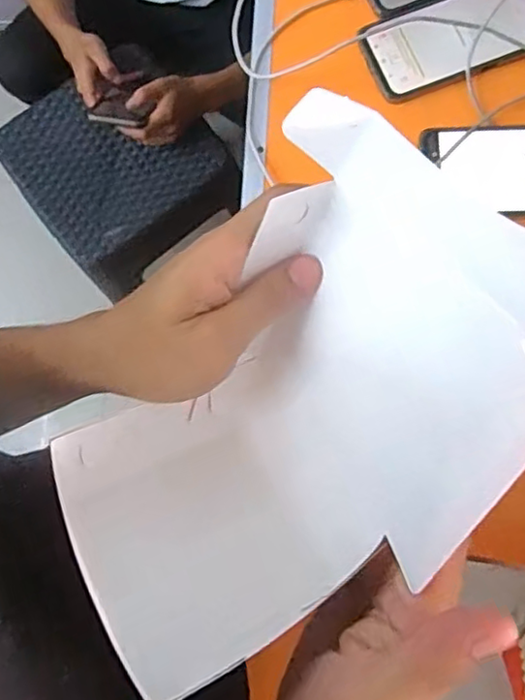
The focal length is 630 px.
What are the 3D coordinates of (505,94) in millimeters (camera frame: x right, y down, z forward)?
(211, -224, 508)

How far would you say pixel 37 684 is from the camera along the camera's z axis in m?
0.242

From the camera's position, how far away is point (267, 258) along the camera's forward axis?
0.282m

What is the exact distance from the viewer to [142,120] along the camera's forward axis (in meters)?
0.835

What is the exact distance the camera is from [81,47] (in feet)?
2.914

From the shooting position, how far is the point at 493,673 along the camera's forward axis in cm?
40.1

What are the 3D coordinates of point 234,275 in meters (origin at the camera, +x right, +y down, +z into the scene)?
(-0.012, -0.034, 0.274)

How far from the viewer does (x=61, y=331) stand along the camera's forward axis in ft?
1.065

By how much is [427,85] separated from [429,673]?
0.456 m

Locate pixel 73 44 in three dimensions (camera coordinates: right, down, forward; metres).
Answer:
(-0.283, -0.461, 0.895)

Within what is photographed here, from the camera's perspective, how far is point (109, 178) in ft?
3.062

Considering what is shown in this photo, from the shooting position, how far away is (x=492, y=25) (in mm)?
502

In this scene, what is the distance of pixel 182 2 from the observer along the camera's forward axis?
109.8cm
